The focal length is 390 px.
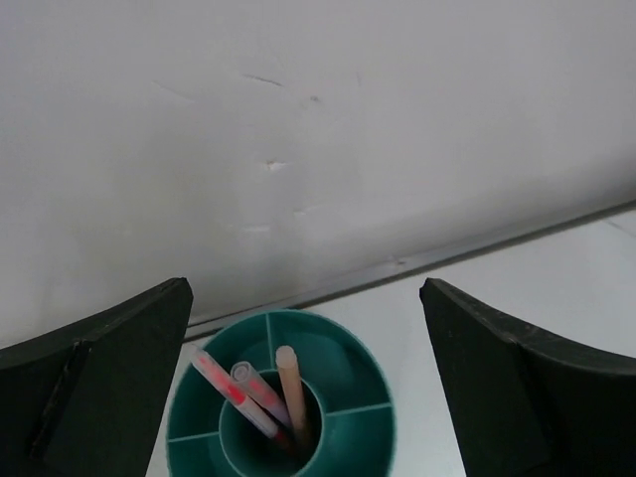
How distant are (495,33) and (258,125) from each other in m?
0.13

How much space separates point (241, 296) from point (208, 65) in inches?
10.29

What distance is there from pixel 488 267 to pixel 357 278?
0.13 metres

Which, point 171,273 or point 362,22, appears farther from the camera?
point 171,273

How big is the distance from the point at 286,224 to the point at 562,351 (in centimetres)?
23.8

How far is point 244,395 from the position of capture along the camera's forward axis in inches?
9.04

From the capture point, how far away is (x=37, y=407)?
7.1 centimetres

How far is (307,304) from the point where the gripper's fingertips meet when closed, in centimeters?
24.8

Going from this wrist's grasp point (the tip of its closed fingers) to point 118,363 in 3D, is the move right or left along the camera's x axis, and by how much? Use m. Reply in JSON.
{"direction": "left", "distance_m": 0.046}

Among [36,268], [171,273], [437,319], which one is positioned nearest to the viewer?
[437,319]

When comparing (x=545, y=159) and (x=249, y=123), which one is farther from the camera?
(x=545, y=159)

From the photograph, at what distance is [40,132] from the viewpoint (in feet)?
0.58

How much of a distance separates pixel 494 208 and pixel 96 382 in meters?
0.36

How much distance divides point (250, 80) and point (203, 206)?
100 millimetres

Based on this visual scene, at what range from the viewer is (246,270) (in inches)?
13.82

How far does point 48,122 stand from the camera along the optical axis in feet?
0.57

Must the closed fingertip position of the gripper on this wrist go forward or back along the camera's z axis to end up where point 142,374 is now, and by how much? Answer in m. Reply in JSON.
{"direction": "back", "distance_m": 0.038}

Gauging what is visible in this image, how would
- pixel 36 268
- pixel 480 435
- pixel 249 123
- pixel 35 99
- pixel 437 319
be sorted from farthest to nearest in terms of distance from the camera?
pixel 36 268 → pixel 249 123 → pixel 35 99 → pixel 437 319 → pixel 480 435

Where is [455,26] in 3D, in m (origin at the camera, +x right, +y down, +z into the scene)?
(0.065, -0.105, 0.186)

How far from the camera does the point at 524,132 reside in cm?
27.8

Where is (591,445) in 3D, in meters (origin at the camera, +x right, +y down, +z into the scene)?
(0.043, 0.032, 0.061)

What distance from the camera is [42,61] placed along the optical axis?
0.492ft

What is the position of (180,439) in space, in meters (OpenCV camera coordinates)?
(-0.089, 0.124, 0.245)

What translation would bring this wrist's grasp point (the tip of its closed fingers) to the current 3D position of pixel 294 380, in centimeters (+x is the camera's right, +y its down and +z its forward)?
(-0.9, 6.3, 7.7)

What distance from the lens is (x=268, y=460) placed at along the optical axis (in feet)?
0.86

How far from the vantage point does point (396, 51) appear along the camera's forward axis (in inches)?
7.46

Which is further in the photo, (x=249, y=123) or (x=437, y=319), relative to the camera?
(x=249, y=123)
